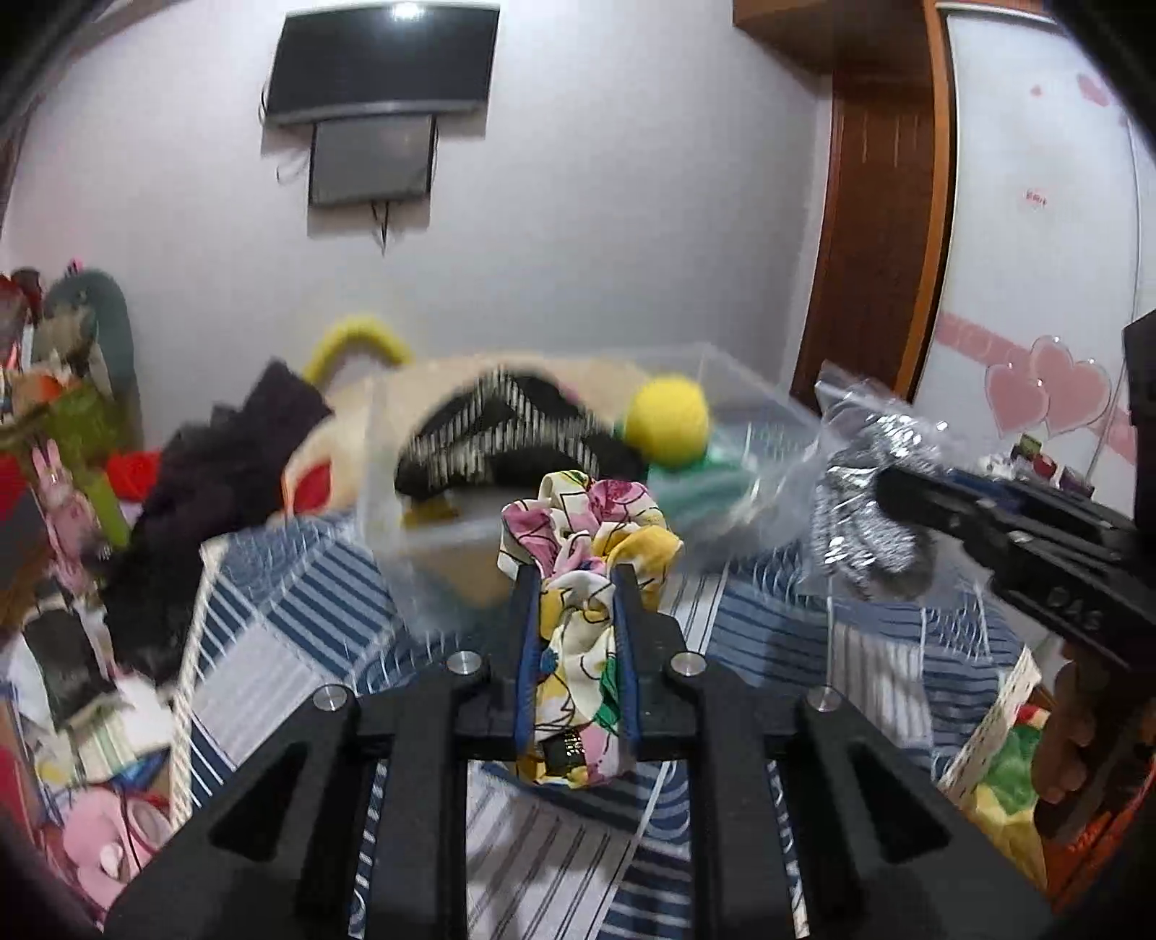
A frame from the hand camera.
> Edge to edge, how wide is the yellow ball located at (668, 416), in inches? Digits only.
1.8
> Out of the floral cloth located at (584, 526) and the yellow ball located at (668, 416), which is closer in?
floral cloth
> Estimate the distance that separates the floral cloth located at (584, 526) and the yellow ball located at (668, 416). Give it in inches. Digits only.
4.6
